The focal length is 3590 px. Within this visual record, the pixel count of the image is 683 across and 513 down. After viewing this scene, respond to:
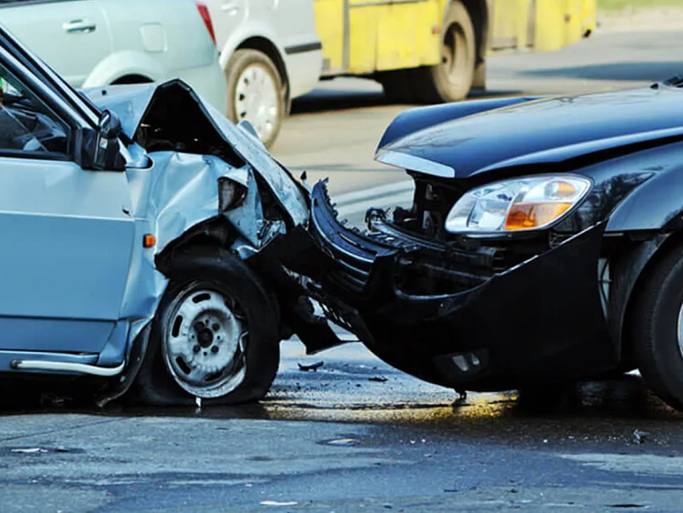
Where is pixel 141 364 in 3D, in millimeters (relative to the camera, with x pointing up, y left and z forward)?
(-388, 717, 12851)

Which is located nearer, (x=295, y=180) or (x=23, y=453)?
(x=23, y=453)

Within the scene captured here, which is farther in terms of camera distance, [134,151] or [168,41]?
[168,41]

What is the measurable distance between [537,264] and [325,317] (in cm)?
206

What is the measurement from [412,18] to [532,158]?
2224cm

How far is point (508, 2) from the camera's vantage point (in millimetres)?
38125

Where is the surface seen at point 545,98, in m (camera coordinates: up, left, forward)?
(0.66, -0.85, 14.85)

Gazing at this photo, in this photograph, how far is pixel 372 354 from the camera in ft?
51.9

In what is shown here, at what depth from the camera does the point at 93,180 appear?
12.5m

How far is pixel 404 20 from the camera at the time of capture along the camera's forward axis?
34.2 meters

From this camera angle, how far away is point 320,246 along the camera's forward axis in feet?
42.0

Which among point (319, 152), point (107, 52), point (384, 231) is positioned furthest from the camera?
point (319, 152)

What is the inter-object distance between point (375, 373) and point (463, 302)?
317cm

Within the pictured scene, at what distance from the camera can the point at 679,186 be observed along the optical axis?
1198cm

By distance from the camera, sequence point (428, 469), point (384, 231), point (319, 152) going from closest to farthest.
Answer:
point (428, 469) < point (384, 231) < point (319, 152)

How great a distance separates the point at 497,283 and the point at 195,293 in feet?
5.27

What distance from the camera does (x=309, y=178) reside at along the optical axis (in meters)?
25.5

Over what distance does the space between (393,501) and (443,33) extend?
25723 mm

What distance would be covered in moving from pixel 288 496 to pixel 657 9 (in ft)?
191

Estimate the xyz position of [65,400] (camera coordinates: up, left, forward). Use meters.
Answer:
(-0.54, 1.04, 13.48)

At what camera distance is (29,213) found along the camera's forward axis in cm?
1223

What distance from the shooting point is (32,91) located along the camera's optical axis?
40.9ft

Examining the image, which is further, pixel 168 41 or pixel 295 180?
pixel 168 41
